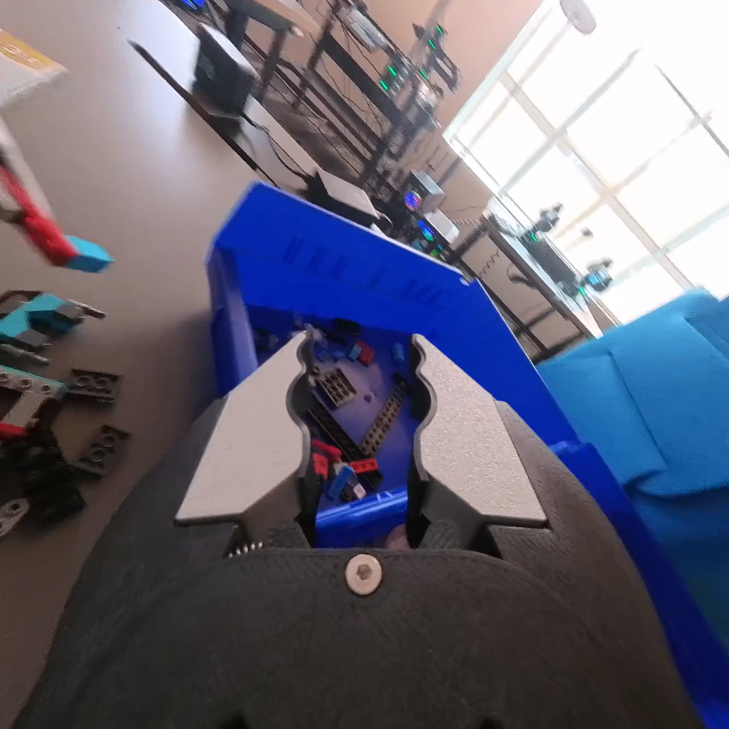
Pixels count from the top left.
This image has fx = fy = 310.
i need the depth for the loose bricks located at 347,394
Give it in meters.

0.28 metres.

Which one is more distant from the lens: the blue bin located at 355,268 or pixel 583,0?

Pixel 583,0.

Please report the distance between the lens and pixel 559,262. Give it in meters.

2.15 metres.

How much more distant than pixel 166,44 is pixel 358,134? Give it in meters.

2.19 metres.

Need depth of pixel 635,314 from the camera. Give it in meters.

3.31 metres.

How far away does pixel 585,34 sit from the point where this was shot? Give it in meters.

2.35 metres.

